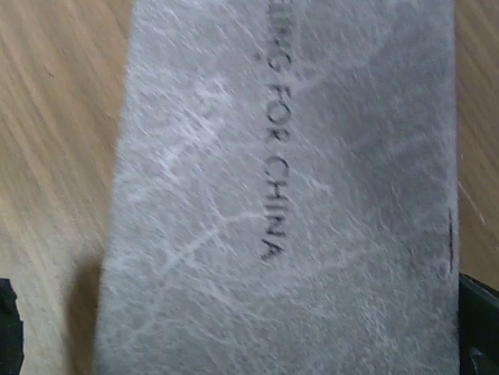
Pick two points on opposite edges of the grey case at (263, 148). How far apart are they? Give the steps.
Actual size ≈ 6.5 cm
Edges: (118, 148), (454, 148)
Apparent size = 454 − 118 = 336 px
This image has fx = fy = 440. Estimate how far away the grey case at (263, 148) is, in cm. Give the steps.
Depth = focal length × actual size / apparent size = 440 × 6.5 / 336 = 8.5 cm
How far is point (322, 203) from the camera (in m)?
0.082
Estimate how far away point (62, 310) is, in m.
0.113
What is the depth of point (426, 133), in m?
0.082
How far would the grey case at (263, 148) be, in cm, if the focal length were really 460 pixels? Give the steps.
Depth = focal length × actual size / apparent size = 460 × 6.5 / 336 = 8.9 cm
